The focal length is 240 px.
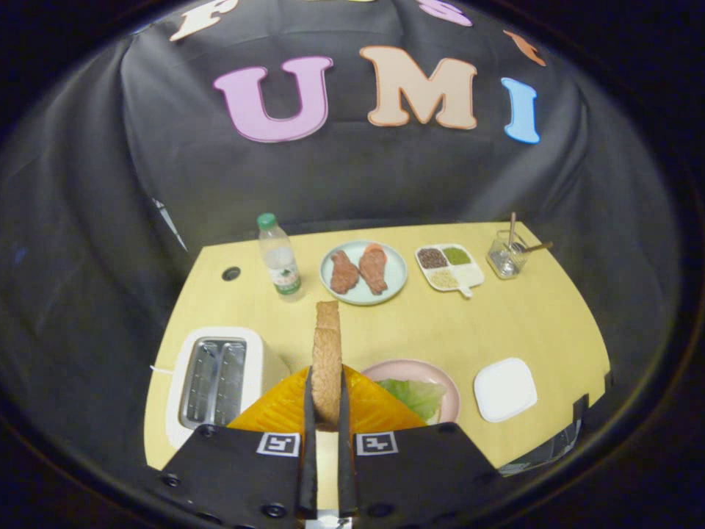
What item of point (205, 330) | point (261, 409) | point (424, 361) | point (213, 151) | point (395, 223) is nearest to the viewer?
point (261, 409)

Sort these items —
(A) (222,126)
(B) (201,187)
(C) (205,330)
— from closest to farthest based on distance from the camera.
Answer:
(C) (205,330) < (A) (222,126) < (B) (201,187)

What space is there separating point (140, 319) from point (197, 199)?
1.654 feet

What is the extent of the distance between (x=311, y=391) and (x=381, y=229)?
0.705 meters

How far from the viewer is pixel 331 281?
555 mm

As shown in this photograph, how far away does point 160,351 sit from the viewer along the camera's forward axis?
0.390 m

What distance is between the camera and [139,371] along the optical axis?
488 millimetres

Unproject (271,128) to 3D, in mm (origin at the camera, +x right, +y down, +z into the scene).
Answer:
(-218, -447, 554)

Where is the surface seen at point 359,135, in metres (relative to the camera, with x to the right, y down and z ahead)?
(0.029, -0.431, 0.610)

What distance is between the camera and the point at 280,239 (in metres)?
0.413

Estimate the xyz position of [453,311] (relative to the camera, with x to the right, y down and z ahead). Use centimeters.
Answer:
(23.0, 11.7, 50.1)

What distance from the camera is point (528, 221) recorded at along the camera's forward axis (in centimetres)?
85.4

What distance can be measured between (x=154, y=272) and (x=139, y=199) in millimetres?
289

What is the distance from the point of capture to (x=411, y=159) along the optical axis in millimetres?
681

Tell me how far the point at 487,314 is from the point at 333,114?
0.714 metres

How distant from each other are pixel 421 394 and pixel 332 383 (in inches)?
12.22

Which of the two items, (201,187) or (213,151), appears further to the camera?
(201,187)

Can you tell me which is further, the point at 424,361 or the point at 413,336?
the point at 413,336

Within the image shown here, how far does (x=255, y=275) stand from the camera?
0.598 m

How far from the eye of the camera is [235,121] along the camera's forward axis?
509 millimetres

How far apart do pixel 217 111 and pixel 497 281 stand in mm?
952

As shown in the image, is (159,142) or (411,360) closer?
(411,360)

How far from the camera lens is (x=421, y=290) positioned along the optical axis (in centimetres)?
55.3
